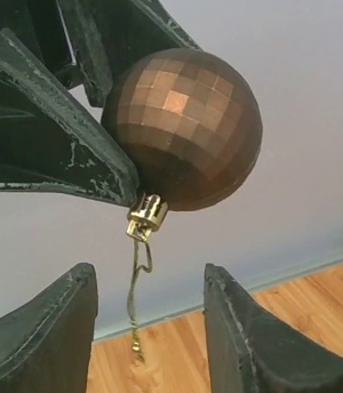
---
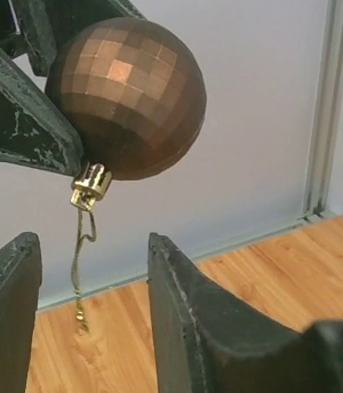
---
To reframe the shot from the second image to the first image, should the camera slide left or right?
left
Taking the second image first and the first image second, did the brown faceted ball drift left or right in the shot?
right
